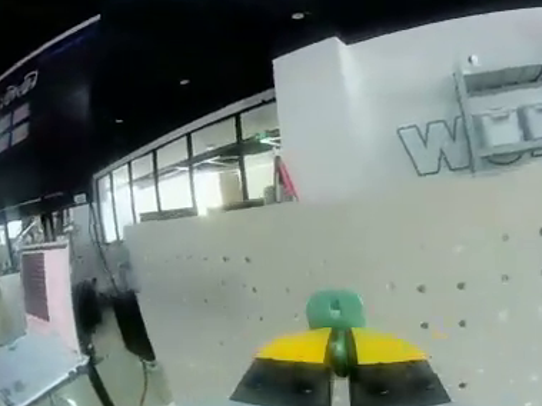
What's the camera depth reading for the spot at pixel [175, 190]? Answer in m.
Answer:
5.04
Nearer to camera: the spot at pixel [389, 248], or the spot at pixel [258, 180]?
Answer:
spot at pixel [389, 248]
Please tell me the depth of the spot at pixel [318, 355] as seen from the camera. Answer in m.
Answer:
0.09
Please report the distance between the lens and the spot at pixel [202, 203]. Answer in m.
Answer:
4.64
